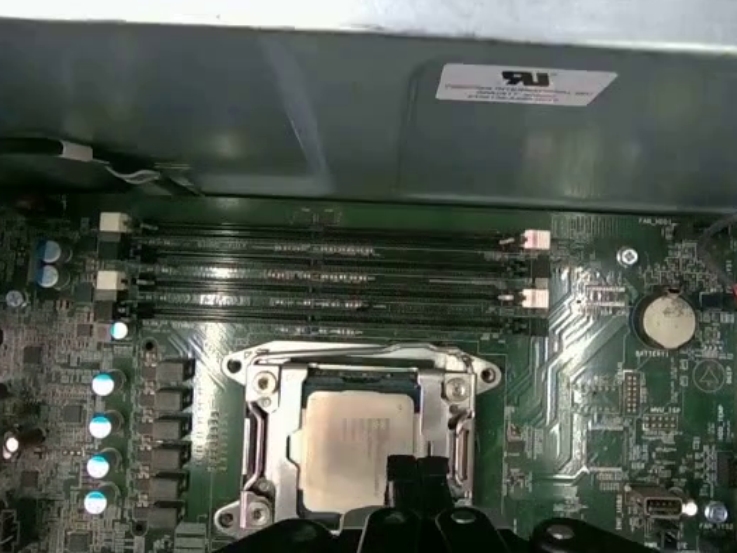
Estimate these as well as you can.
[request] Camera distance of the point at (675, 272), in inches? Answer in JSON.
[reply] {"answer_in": 8.2}
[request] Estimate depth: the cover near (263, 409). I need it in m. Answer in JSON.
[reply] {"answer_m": 0.204}
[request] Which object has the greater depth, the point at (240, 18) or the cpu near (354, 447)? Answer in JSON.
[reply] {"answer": "cpu near (354, 447)"}
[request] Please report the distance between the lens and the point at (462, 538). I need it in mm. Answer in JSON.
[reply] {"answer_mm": 109}
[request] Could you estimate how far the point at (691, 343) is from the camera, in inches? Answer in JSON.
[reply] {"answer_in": 8.2}
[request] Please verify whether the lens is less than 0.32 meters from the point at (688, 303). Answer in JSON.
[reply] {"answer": true}
